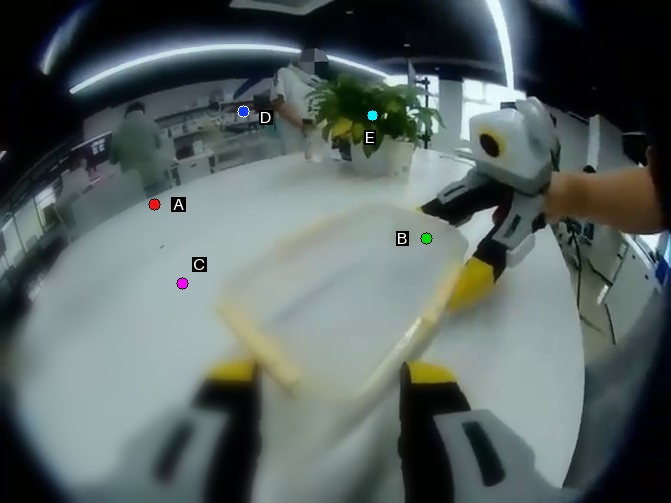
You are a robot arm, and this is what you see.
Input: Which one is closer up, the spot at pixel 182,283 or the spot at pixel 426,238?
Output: The spot at pixel 426,238 is nearer.
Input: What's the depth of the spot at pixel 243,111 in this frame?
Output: About 430.3 centimetres from the camera.
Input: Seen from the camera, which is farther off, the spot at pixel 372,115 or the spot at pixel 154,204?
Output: The spot at pixel 154,204.
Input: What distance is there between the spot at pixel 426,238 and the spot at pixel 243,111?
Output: It's about 597.3 centimetres.
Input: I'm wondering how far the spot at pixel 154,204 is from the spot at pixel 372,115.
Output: I get 73.3 centimetres.
